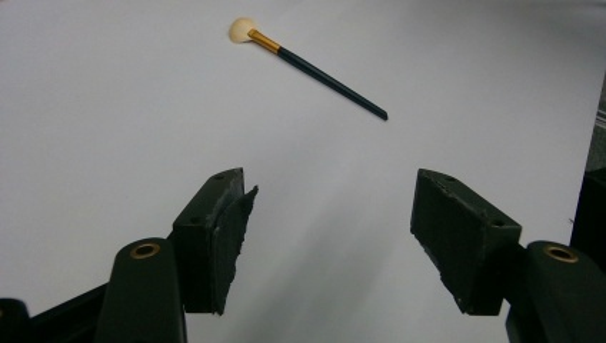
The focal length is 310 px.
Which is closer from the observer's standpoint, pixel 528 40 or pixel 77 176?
pixel 77 176

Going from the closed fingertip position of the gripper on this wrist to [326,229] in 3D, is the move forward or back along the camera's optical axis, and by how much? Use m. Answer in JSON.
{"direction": "forward", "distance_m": 0.076}

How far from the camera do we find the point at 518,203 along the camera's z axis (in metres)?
0.205

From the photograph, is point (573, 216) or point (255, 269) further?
point (573, 216)

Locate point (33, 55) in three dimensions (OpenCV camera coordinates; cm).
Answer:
(-22.6, -9.8, 25.8)

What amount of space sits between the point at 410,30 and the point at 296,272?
9.90 inches

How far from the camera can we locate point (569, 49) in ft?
0.963

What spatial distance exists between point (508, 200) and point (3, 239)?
311 millimetres

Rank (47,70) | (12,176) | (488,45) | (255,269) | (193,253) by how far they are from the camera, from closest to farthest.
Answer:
(193,253)
(255,269)
(12,176)
(47,70)
(488,45)

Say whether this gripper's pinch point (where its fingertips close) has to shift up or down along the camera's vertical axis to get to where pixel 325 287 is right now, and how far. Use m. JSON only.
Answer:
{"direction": "down", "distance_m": 0.057}

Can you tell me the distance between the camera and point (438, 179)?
0.305ft

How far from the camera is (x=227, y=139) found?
0.724ft

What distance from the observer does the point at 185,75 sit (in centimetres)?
25.3

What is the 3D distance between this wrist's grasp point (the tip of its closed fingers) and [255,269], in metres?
0.086

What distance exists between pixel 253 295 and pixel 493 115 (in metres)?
0.224

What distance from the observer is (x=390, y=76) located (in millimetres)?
262

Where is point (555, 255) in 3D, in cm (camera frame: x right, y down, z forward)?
(5.3, 1.8, 6.5)

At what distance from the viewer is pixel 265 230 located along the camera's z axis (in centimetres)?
18.7

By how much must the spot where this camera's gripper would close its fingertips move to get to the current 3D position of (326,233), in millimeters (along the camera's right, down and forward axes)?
(5, 30, 75)

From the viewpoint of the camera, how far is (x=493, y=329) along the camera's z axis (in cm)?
16.5

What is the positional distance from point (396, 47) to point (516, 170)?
0.476ft

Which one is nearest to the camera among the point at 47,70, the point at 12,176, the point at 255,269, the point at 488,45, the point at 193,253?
the point at 193,253

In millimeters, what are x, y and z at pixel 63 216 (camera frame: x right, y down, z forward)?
(-145, 27, 186)

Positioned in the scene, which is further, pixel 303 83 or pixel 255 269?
pixel 303 83

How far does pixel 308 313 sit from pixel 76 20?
325 millimetres

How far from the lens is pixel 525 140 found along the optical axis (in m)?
0.233

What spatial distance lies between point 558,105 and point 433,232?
0.816 ft
